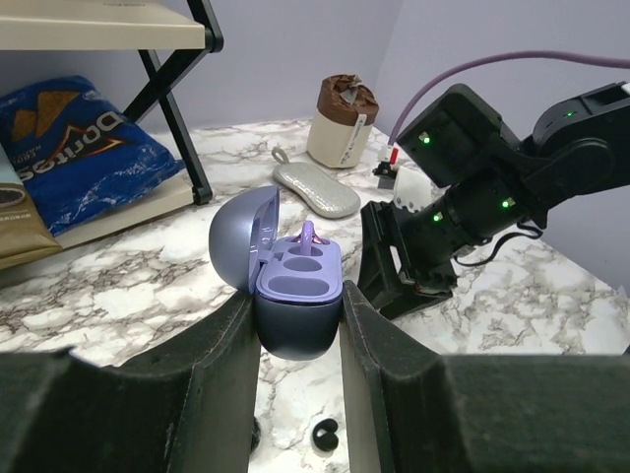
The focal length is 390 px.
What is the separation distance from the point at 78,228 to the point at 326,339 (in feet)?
1.308

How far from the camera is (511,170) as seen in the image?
0.305m

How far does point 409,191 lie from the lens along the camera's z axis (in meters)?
0.416

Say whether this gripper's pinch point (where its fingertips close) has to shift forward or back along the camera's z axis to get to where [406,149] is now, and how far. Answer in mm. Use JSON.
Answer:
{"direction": "forward", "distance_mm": 176}

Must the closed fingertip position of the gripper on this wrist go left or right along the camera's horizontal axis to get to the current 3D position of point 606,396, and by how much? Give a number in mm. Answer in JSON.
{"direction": "right", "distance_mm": 31}

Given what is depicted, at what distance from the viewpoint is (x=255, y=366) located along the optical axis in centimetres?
12.8

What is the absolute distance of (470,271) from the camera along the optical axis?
0.570 meters

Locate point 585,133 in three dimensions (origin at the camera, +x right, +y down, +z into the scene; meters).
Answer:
(0.188, -0.076, 0.268)

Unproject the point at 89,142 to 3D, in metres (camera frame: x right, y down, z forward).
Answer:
(-0.271, -0.117, 0.452)

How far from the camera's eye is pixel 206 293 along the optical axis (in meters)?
0.426

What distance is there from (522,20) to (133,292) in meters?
0.754

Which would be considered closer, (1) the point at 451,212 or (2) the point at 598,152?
(2) the point at 598,152

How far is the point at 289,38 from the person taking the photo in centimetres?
72.7

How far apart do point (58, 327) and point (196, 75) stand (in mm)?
481

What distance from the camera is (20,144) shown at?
0.473m

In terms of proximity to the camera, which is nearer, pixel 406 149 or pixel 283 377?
pixel 406 149

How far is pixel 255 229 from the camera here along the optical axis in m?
0.122

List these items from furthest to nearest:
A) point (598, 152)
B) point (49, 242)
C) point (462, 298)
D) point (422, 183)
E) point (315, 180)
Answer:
1. point (315, 180)
2. point (462, 298)
3. point (422, 183)
4. point (49, 242)
5. point (598, 152)

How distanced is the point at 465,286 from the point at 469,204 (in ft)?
0.800

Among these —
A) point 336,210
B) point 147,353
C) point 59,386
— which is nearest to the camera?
point 59,386

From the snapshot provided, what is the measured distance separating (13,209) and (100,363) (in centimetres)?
17.4

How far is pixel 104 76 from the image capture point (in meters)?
0.578

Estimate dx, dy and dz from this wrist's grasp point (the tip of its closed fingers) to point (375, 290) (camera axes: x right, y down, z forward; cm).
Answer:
(6.4, 3.0, 23.8)

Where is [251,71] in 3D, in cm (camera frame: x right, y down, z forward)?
(-12.4, -31.9, 72.1)

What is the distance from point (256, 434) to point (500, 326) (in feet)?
1.124

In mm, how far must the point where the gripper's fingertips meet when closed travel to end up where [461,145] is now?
222

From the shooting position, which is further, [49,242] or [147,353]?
[49,242]
